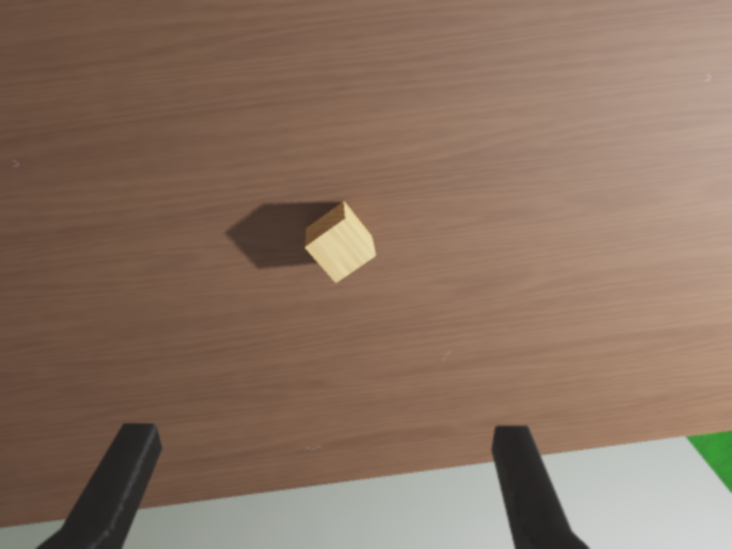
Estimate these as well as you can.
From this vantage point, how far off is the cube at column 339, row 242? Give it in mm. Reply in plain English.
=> Roughly 292 millimetres.
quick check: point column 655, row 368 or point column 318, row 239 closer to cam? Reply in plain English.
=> Point column 318, row 239.
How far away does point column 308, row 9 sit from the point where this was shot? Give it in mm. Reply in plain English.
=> Estimated at 266 millimetres.
